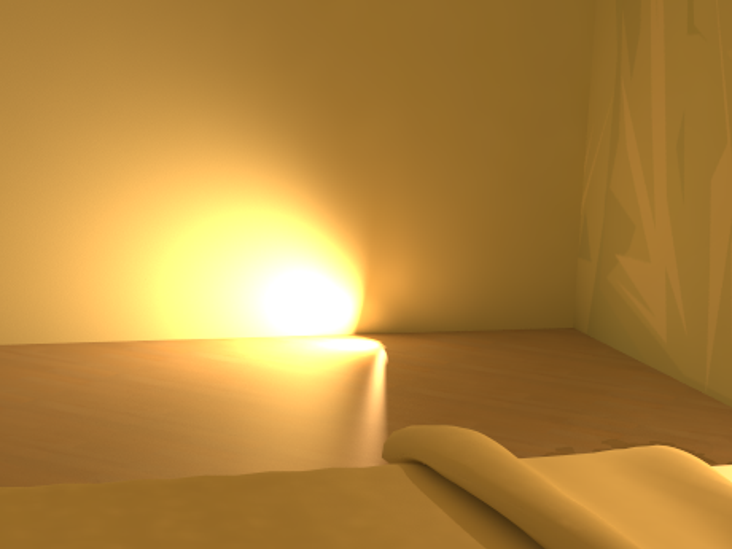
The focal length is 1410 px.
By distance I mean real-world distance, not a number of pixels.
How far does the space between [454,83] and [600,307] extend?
0.98m

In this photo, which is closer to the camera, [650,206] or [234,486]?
[234,486]

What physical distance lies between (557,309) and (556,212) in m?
0.38

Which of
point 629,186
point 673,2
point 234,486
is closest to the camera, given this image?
point 234,486

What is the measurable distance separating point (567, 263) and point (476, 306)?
0.40 meters

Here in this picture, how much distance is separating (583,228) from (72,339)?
1937mm

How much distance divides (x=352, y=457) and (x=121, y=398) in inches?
34.1

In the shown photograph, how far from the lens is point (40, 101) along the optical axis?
15.6 ft

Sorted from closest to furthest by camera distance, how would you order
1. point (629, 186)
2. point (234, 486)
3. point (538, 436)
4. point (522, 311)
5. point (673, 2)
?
1. point (234, 486)
2. point (538, 436)
3. point (673, 2)
4. point (629, 186)
5. point (522, 311)

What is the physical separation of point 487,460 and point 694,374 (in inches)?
104

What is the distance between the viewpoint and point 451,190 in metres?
5.22

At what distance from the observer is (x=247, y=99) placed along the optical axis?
4.95 metres

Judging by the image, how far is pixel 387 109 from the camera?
5099 mm

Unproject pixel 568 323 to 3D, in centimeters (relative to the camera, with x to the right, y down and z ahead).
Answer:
(79, 19, 546)

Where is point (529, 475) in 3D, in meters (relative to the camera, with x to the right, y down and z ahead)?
(0.24, 0.29, 2.01)

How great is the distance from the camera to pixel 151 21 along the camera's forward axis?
4.82 metres

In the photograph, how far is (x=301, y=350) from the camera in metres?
4.91

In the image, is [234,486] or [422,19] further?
[422,19]

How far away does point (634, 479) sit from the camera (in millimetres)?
2219

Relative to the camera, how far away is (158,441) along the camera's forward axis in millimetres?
3796

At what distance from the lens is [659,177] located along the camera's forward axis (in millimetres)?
4793

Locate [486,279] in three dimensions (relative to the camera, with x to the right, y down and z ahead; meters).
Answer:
(0.45, 0.02, 5.32)
